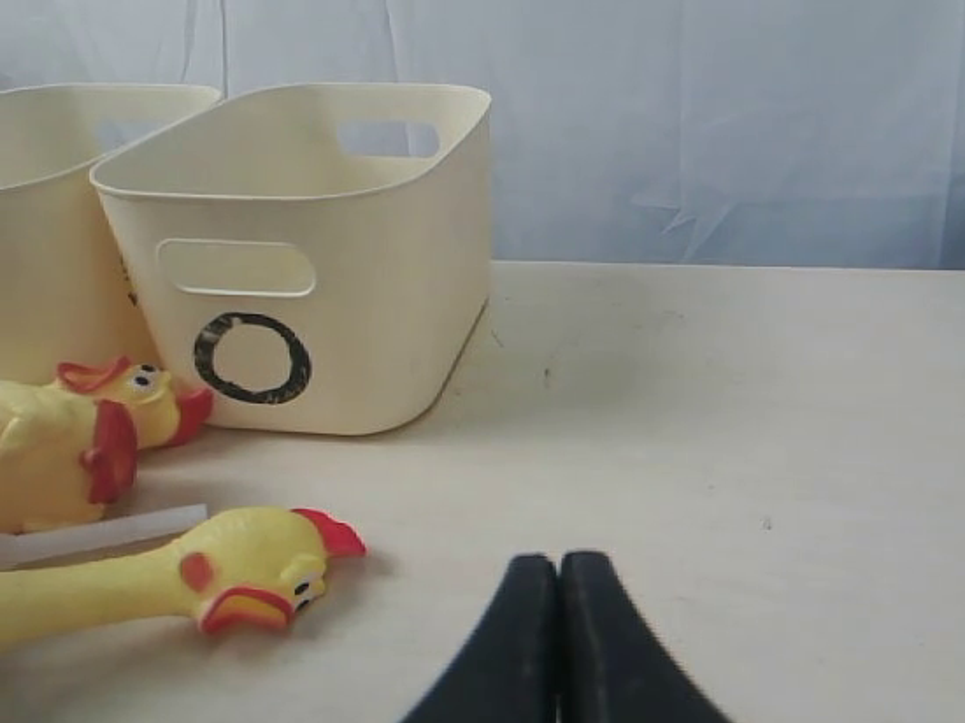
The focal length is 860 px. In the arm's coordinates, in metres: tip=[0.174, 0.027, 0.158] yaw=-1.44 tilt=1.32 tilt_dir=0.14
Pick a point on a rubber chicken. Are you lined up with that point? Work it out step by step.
Rubber chicken: pixel (251, 565)
Spot straight below the gripper: below the picture
Error right in the picture ≈ -0.123 m
Error up in the picture ≈ 0.166 m
Picture right, in the arm's axes = (cos(yaw), sin(yaw)) = (cos(-1.44), sin(-1.44)) = (0.130, -0.991)
Picture up, in the arm's axes = (-sin(yaw), cos(yaw)) = (0.991, 0.130)
Move = error right × picture right + error up × picture up = -0.123 × (0.130, -0.991) + 0.166 × (0.991, 0.130) = (0.149, 0.143) m
Target = tip + move = (0.174, 0.027) + (0.149, 0.143) = (0.323, 0.170) m
Length of the move = √(0.149² + 0.143²) = 0.207 m
Lined up (within 0.02 m)? 0.207 ≥ 0.02, so no
